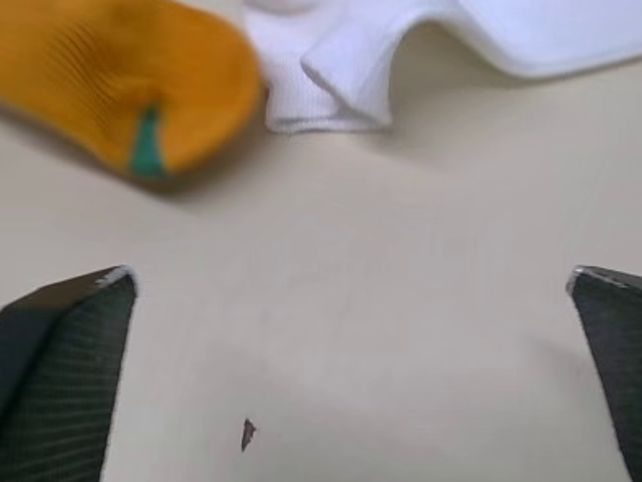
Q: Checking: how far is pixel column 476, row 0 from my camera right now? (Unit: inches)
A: The camera sees pixel column 476, row 0 at a depth of 8.4in.
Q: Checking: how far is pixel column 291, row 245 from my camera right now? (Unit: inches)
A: The camera sees pixel column 291, row 245 at a depth of 7.0in.
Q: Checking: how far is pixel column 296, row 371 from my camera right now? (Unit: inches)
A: The camera sees pixel column 296, row 371 at a depth of 6.2in.
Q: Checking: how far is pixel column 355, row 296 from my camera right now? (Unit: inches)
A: The camera sees pixel column 355, row 296 at a depth of 6.6in.
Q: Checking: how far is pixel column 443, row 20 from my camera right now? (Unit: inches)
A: The camera sees pixel column 443, row 20 at a depth of 7.2in.
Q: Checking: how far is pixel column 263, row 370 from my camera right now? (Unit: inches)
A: The camera sees pixel column 263, row 370 at a depth of 6.2in.
